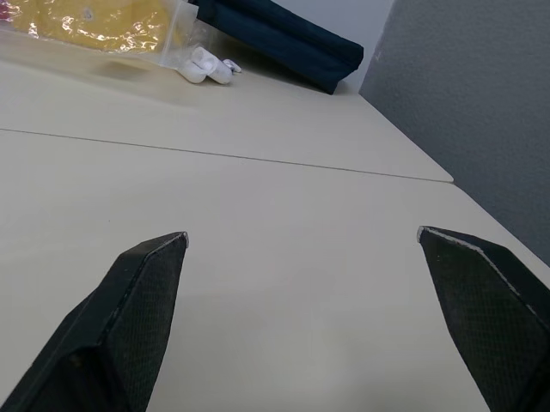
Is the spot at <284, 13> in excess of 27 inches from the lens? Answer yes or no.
No.

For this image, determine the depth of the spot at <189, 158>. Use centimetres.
26.9 centimetres.

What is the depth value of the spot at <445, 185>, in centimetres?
39.2 centimetres.

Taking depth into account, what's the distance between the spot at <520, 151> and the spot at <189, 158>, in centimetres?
48.7 centimetres.

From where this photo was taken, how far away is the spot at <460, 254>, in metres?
0.082 metres.

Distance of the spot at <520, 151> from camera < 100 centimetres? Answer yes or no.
Yes.

